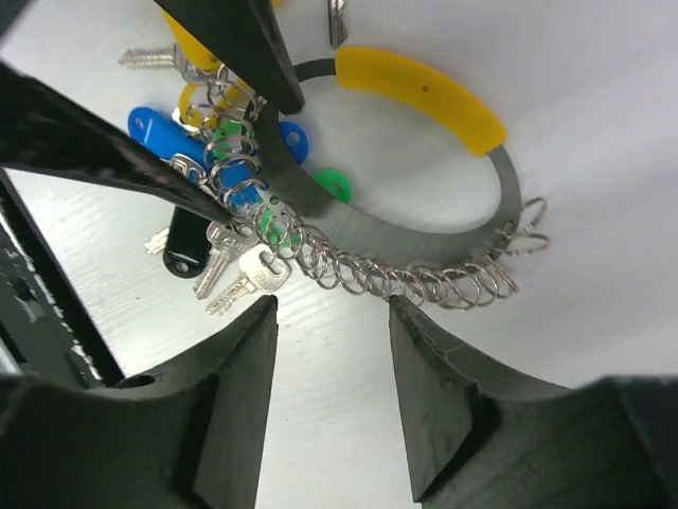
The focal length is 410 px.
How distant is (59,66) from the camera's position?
201mm

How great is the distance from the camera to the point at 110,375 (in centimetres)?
24.0

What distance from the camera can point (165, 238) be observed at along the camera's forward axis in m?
0.214

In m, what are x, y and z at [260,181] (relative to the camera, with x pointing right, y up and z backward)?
(-0.036, 0.034, -0.192)

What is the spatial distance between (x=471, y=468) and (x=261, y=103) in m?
0.170

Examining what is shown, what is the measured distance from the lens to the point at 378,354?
0.213 metres

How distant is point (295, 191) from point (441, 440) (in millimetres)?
141

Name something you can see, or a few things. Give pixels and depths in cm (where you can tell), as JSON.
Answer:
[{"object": "black-tagged key", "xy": [185, 250], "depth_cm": 20.9}, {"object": "keyring", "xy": [408, 235]}]

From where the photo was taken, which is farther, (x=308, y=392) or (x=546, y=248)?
(x=308, y=392)

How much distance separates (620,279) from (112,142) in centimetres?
20.7

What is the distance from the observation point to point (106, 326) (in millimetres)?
232

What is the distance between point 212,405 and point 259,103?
15.0 centimetres

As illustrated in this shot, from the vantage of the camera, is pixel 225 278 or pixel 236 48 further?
pixel 225 278

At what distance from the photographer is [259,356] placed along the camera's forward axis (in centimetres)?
11.1

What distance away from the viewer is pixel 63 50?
0.199m

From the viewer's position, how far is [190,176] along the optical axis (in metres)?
0.200

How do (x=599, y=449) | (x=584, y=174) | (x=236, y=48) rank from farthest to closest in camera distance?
(x=584, y=174)
(x=236, y=48)
(x=599, y=449)

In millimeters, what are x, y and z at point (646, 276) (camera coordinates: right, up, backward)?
(140, -9, -186)
